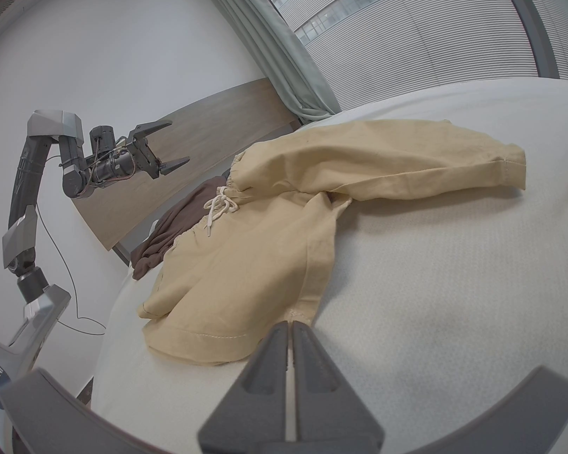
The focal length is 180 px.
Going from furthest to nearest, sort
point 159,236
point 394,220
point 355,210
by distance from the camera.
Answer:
point 159,236, point 355,210, point 394,220

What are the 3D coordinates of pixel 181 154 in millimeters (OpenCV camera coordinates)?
(-543, -379, 849)

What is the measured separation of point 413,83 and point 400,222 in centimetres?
118.6

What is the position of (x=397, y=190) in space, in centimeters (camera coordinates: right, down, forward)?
(7.5, -2.4, 10.7)

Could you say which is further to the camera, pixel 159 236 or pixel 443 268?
pixel 159 236

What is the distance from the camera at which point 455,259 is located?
7.0 centimetres

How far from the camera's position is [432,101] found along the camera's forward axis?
0.32 metres

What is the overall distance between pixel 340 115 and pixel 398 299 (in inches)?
42.04

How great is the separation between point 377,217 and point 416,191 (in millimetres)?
37

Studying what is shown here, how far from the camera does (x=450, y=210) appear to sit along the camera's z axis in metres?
0.09

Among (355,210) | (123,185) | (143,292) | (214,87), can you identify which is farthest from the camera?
(214,87)

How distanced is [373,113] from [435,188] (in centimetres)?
55.3

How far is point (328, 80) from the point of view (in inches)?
39.67

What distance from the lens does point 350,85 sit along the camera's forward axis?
94.8cm

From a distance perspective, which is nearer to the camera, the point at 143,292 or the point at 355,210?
the point at 355,210

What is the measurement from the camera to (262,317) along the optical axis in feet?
0.30

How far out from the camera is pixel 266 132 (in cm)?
112.3

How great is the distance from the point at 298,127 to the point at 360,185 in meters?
1.35

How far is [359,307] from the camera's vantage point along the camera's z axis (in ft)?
0.28

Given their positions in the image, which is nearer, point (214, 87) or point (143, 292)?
point (143, 292)

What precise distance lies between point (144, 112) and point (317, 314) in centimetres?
121.4

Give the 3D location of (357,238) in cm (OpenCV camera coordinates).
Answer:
(5.2, 0.8, 12.4)

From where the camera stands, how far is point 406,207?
119 millimetres
